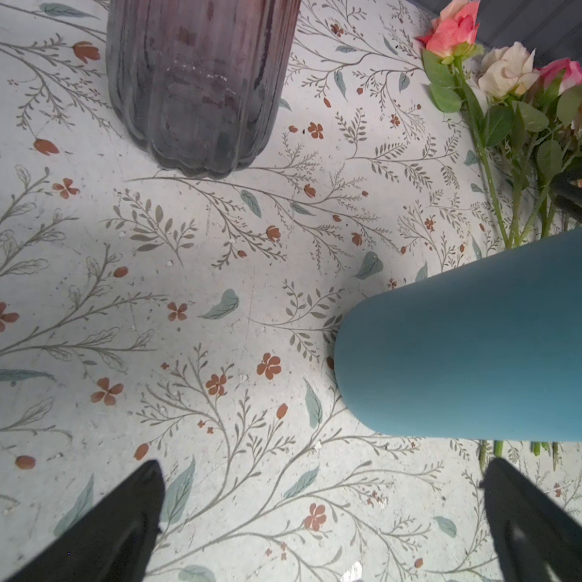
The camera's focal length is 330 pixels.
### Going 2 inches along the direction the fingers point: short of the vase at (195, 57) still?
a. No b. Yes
b

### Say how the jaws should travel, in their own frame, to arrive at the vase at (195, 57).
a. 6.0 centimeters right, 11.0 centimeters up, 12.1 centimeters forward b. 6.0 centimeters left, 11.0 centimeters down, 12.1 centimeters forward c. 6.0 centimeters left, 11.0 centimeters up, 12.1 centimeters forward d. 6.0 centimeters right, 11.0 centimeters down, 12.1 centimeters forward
c

